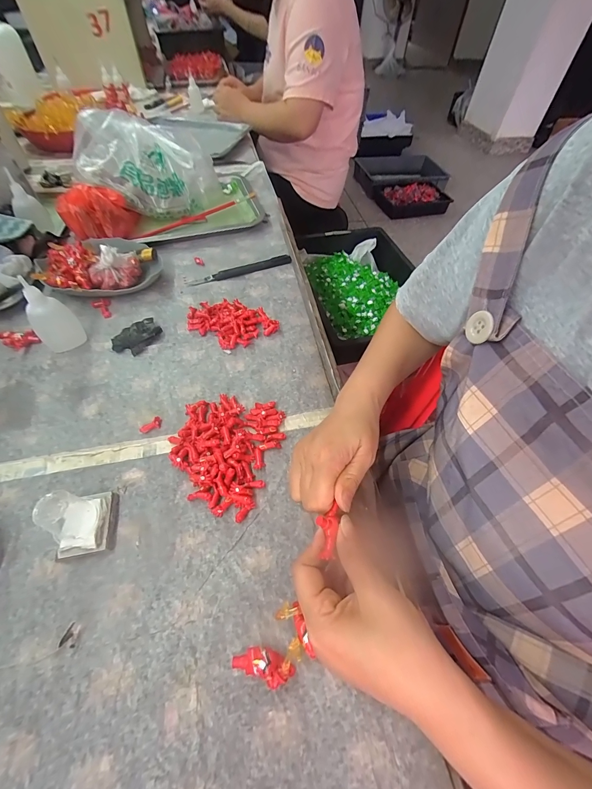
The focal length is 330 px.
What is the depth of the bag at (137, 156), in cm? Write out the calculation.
Edge pixels: (73, 144), (219, 189)
Real size ~ 25.8 cm
Size in pixels = sqrt((219 - 73)**2 + (189 - 144)**2) = 153 px
Depth = focal length * real size / size in pixels = 330 * 25.8 / 153 = 55.6 cm
